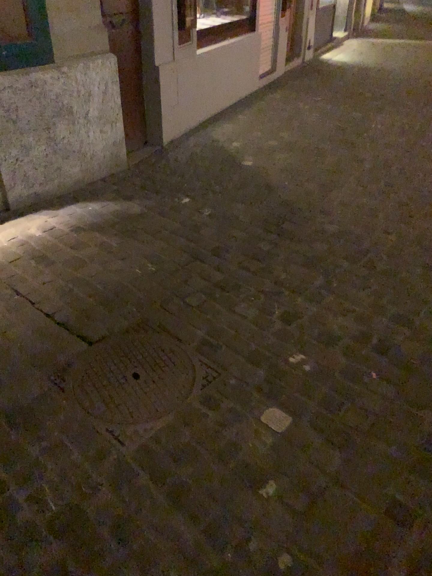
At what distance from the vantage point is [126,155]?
144 inches

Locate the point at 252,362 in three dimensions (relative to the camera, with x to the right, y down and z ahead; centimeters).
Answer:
(15, 33, 193)

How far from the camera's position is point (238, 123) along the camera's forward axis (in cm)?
482

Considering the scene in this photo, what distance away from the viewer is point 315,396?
5.87 ft

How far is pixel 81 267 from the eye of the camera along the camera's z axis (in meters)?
2.46

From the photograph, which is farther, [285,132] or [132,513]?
[285,132]

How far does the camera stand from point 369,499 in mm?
1437

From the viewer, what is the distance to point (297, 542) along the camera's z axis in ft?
4.32

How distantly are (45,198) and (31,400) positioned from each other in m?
1.75

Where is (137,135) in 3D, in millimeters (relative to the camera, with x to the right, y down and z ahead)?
(-603, -1137, 3697)

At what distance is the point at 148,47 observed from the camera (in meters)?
3.66

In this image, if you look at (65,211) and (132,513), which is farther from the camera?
(65,211)

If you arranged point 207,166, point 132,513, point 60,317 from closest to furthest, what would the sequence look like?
point 132,513, point 60,317, point 207,166

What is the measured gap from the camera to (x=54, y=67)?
2.88 metres

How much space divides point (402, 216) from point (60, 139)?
2279 mm

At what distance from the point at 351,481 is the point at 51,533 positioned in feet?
2.93

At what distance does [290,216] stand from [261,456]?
73.4 inches

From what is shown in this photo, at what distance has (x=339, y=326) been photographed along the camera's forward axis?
2139 mm

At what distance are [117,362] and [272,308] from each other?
0.76 m

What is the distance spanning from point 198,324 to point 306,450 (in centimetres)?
76

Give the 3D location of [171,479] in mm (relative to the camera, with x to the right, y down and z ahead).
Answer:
(-136, 609, 1473)

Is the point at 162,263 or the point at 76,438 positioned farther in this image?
the point at 162,263

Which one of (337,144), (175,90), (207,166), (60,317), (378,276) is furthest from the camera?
(337,144)
